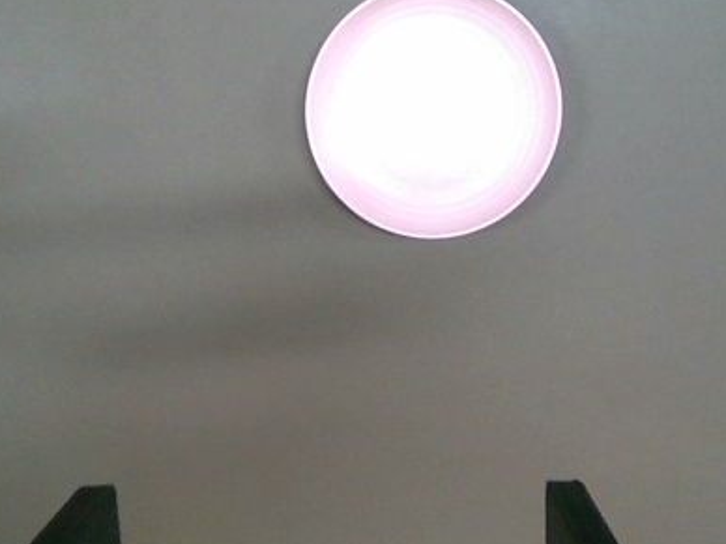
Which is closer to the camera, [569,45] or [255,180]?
[569,45]

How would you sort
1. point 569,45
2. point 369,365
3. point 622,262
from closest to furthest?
point 569,45 → point 622,262 → point 369,365

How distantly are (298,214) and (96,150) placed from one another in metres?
0.174

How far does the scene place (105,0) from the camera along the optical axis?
56.3 cm

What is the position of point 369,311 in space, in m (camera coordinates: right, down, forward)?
(0.006, 0.032, 0.614)

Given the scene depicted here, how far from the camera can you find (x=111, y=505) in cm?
15.5

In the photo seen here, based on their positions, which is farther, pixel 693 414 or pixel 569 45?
pixel 693 414

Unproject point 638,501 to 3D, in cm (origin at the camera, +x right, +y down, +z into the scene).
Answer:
(24.4, 20.3, 64.3)

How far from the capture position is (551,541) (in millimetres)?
147

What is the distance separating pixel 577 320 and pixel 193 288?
0.324 meters

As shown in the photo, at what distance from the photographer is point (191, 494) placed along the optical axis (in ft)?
2.197

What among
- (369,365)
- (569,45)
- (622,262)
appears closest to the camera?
(569,45)

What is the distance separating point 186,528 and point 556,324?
1.256ft

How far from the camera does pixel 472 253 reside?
59.5cm

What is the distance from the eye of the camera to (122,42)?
0.570 metres

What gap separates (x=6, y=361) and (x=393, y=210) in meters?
0.370

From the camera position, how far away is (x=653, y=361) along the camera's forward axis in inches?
23.98

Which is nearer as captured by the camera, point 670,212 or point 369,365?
point 670,212

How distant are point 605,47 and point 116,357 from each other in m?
0.482

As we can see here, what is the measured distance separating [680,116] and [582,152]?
0.262 feet

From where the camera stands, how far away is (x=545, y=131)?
553 mm

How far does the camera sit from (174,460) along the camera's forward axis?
662 mm

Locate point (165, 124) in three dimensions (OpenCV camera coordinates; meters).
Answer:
(-0.160, -0.120, 0.585)
